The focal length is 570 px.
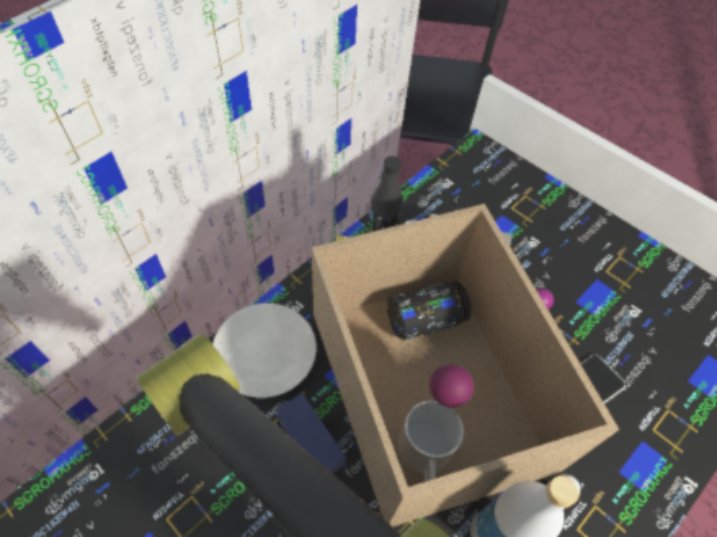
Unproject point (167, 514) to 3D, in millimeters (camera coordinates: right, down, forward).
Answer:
(-304, 393, 873)

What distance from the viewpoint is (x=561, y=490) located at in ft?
2.10

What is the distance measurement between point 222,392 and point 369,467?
1.351ft

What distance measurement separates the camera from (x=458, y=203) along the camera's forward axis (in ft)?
4.14

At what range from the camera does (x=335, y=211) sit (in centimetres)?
163.2

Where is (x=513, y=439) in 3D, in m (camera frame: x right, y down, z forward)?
(0.259, 0.289, 0.973)

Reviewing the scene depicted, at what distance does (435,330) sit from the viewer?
103.7 centimetres

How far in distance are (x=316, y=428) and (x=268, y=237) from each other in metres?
0.64

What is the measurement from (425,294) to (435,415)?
0.21 meters

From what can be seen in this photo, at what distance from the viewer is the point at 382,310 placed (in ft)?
3.61

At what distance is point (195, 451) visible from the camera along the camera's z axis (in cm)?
93.1

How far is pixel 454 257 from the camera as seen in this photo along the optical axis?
1.07 m

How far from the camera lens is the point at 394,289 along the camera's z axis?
1092mm

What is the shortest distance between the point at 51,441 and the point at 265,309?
660mm

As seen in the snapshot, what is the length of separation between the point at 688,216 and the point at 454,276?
454 mm

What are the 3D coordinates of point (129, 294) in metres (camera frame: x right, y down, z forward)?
(-0.481, 0.055, 1.161)

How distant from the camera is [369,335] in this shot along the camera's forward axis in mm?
1068
